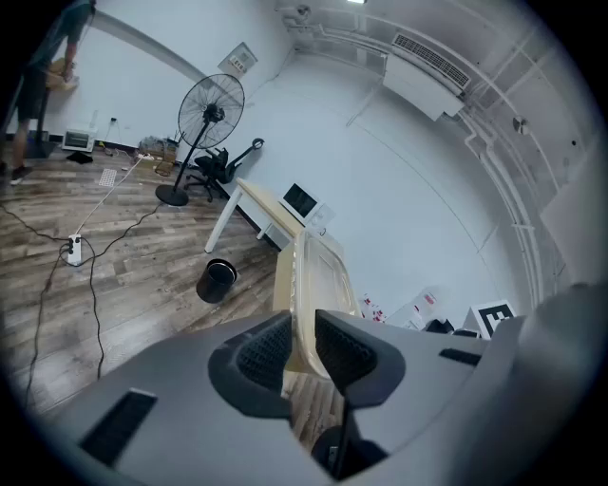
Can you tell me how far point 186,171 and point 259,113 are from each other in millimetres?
1649

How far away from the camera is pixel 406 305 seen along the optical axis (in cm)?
174.9

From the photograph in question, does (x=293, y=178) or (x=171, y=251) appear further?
(x=293, y=178)

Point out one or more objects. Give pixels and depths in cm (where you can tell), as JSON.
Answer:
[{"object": "floor fan", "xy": [210, 119], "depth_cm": 105.0}, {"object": "bin", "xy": [216, 280]}]

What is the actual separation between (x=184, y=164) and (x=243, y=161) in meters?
1.107

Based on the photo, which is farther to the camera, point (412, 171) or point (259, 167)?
point (259, 167)

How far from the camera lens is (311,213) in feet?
3.805

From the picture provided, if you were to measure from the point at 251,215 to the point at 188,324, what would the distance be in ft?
6.116

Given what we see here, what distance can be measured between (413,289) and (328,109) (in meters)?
2.935

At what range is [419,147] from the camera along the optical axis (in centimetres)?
148.9

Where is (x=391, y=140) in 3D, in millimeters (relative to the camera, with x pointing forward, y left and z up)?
(1592, -1210, 1383)

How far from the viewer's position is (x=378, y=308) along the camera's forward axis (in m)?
1.850

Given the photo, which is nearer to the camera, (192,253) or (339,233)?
(192,253)

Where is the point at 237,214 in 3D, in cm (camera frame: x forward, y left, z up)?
(224.7, 111.7, 42.1)

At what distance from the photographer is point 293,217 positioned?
1.202 metres

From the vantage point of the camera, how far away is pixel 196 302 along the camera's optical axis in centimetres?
85.1

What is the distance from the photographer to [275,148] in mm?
2022

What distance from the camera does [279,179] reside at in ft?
6.833
